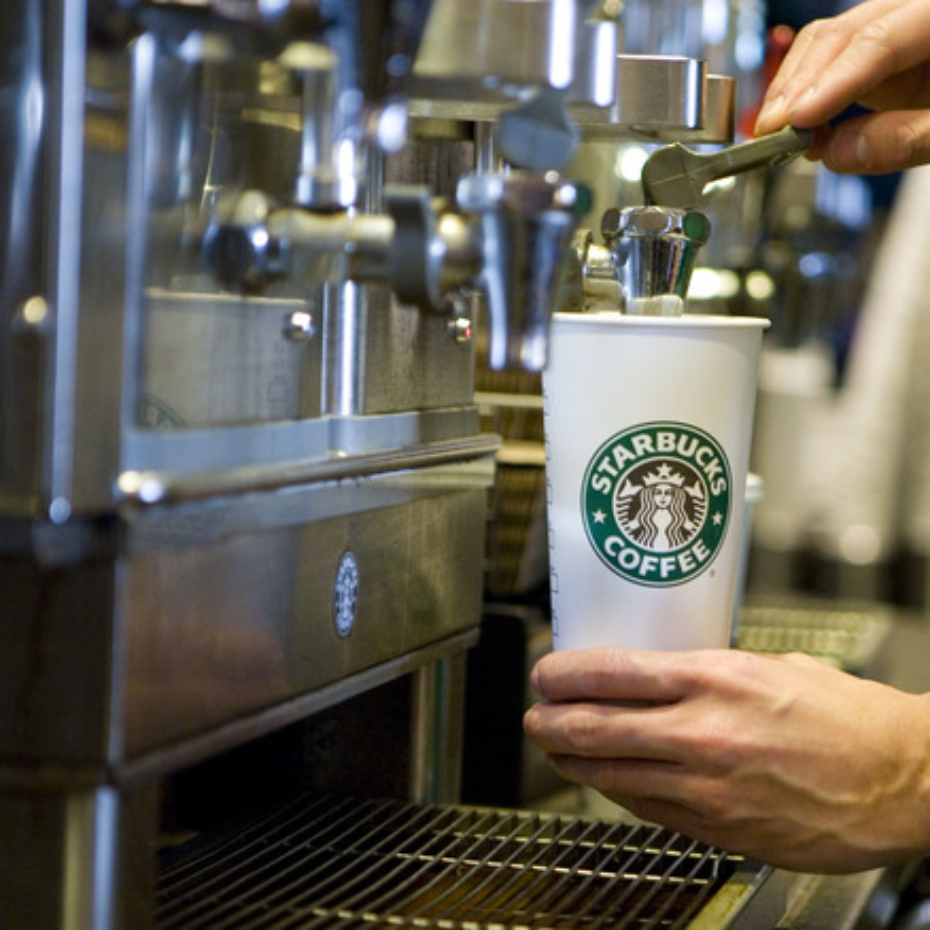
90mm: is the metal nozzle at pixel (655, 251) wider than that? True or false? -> false
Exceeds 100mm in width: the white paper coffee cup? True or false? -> false
